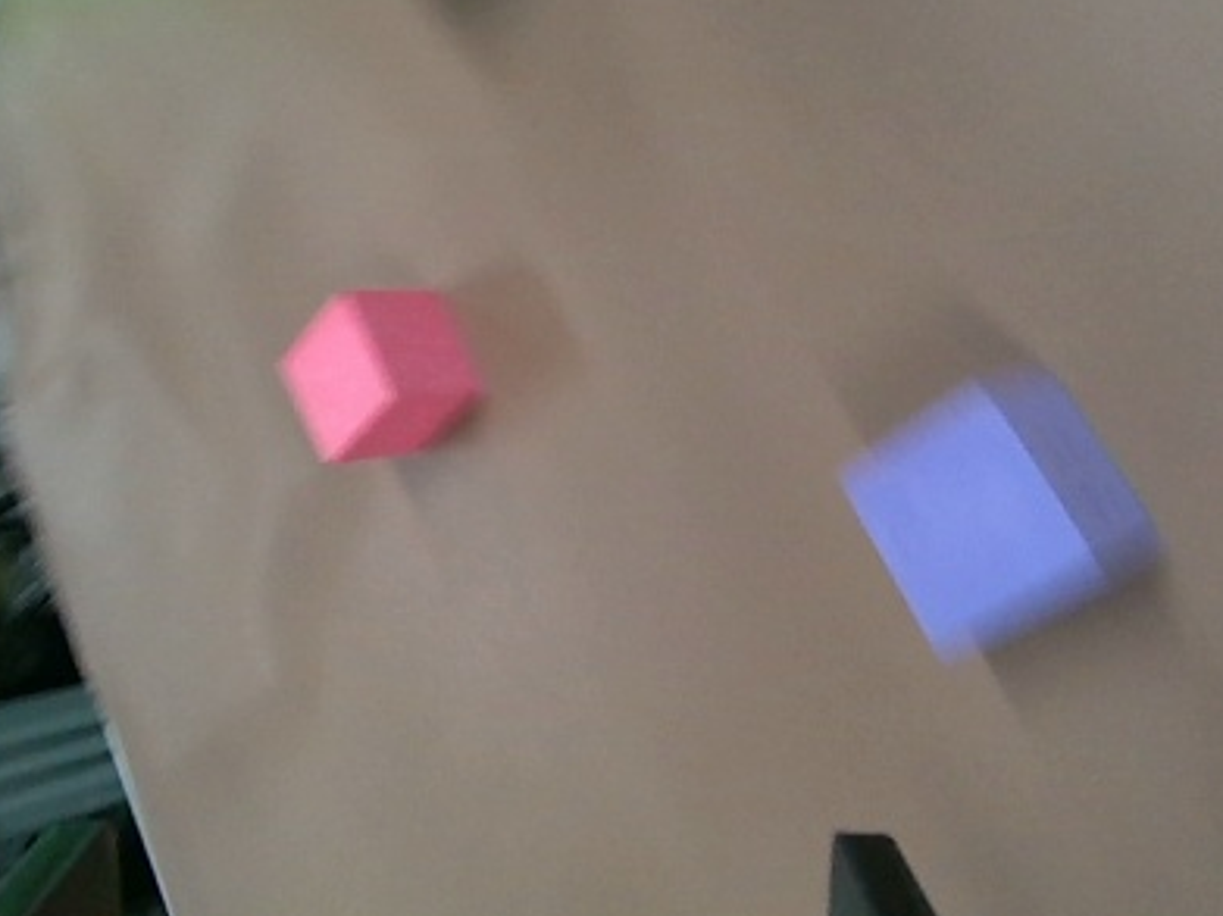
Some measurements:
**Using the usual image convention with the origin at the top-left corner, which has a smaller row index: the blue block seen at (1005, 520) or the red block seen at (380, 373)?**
the red block

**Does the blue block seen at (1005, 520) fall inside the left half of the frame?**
no

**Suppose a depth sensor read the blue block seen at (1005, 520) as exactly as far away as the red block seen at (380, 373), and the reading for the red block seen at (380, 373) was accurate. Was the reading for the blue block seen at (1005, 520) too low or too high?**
too high

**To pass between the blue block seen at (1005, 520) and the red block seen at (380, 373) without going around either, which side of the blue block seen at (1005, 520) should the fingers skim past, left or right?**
left

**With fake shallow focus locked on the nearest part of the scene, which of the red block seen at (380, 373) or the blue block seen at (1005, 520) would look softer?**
the red block

